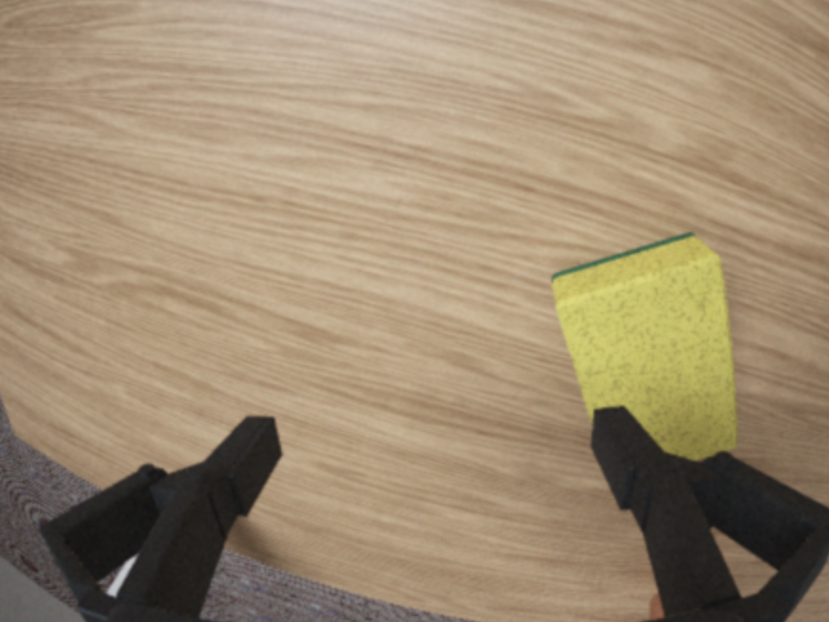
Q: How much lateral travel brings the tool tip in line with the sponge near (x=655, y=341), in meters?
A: 0.093 to the right
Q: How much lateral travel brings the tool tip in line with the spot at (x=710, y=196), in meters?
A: 0.126 to the right
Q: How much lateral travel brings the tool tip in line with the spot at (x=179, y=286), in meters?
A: 0.158 to the left
